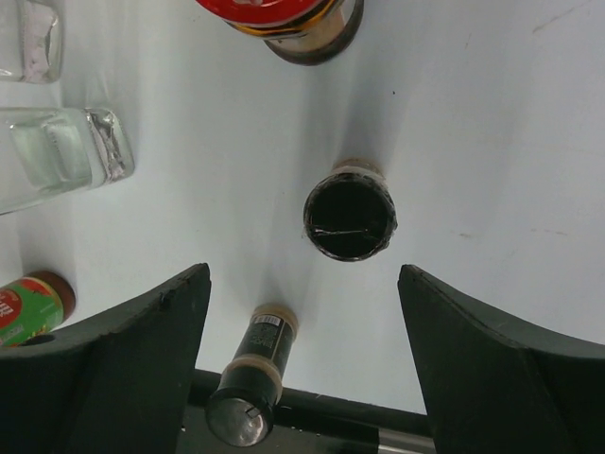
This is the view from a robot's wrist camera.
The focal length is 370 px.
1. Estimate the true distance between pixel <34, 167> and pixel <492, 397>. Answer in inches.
10.4 inches
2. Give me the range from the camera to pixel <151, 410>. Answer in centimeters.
9.5 centimeters
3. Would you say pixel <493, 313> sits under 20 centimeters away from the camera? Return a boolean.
true
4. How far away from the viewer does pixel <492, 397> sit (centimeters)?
7.5 centimeters
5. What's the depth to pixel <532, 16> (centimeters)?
21.7 centimeters
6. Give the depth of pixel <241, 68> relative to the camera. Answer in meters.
0.252 meters
